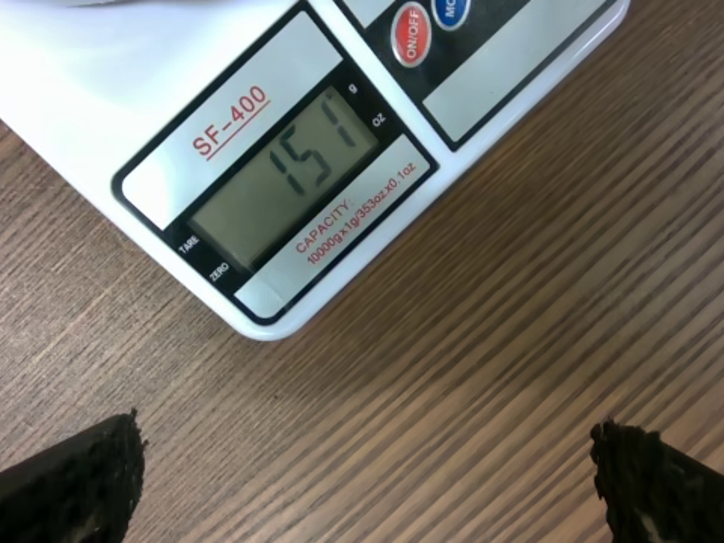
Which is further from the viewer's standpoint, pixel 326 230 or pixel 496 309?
pixel 496 309

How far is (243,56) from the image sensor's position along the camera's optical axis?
0.122m

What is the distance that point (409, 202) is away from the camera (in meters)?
0.139

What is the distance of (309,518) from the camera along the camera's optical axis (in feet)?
0.559

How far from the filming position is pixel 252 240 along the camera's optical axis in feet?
0.437

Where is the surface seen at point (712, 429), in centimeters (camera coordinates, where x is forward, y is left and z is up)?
(18.2, -13.6, -6.1)

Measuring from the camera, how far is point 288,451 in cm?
16.5

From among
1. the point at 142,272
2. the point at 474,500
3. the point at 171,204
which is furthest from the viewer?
the point at 474,500

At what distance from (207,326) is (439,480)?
0.318ft

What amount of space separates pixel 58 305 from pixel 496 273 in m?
0.137

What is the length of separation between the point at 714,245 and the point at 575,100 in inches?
2.93

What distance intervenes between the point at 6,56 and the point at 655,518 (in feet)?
0.537

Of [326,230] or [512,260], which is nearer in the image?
[326,230]

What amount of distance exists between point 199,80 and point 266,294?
0.057 metres

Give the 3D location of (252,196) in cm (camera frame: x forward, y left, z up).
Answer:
(13.0, 2.9, 2.0)

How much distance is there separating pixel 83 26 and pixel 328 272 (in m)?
0.083

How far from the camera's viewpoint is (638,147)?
0.524ft

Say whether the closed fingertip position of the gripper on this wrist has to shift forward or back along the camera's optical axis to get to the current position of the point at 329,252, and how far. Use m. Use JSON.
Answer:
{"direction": "forward", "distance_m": 0.043}

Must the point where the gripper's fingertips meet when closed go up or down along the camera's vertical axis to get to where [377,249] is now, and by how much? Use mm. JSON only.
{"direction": "up", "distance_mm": 40}

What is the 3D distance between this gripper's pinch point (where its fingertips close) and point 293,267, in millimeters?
59

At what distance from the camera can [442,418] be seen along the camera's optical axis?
0.169m

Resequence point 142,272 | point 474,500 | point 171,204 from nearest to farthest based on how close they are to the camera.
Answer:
point 171,204, point 142,272, point 474,500

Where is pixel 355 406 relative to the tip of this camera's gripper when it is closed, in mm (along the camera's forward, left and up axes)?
(70, 5, -12)

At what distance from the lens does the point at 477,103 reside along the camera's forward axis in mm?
135

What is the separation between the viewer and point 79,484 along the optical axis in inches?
3.09

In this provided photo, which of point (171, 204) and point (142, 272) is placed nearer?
point (171, 204)

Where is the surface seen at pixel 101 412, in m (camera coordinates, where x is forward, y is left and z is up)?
(0.156, 0.082, -0.044)
